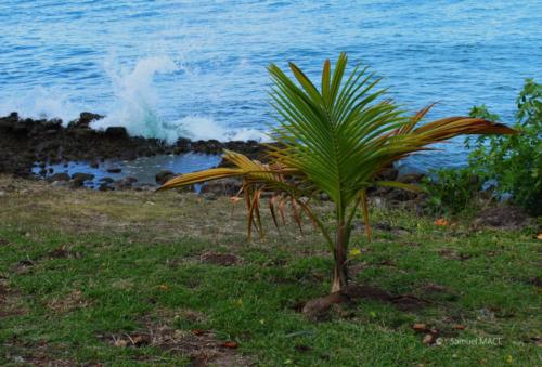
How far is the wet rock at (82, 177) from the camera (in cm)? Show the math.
Edge pixels: (71, 175), (93, 177)
Real span: about 35.1 cm
Apparent span = sqrt((93 - 71)^2 + (177 - 175)^2) = 22 px
Focal length: about 800 px
Distance from the camera = focal length * real span / apparent span = 800 * 35.1 / 22 = 1276.4 cm
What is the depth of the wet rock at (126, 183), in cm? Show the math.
Edge pixels: (115, 183), (137, 181)
Real span: about 34.3 cm
Apparent span = sqrt((137 - 115)^2 + (183 - 181)^2) = 22 px
Distance from the camera = focal length * real span / apparent span = 800 * 34.3 / 22 = 1247.3 cm
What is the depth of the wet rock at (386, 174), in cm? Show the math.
Edge pixels: (378, 175), (398, 175)
Real span: about 29.5 cm
Apparent span = 398 - 378 = 20 px
Distance from the camera = focal length * real span / apparent span = 800 * 29.5 / 20 = 1180.0 cm
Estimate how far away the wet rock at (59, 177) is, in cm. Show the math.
Edge pixels: (46, 178), (70, 176)
Real span: about 37.3 cm
Apparent span = sqrt((70 - 46)^2 + (178 - 176)^2) = 24 px
Distance from the camera = focal length * real span / apparent span = 800 * 37.3 / 24 = 1243.3 cm
